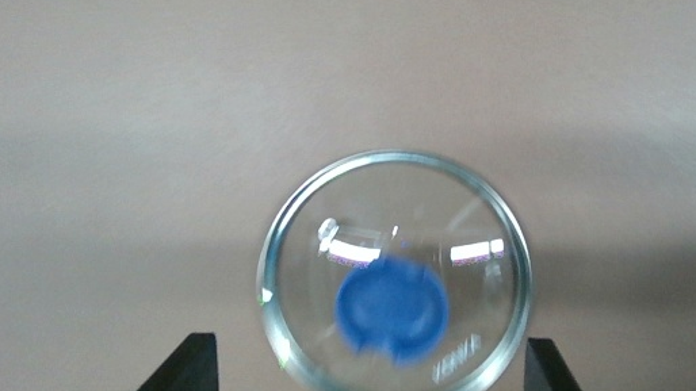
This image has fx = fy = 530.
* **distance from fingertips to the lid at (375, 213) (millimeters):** 179
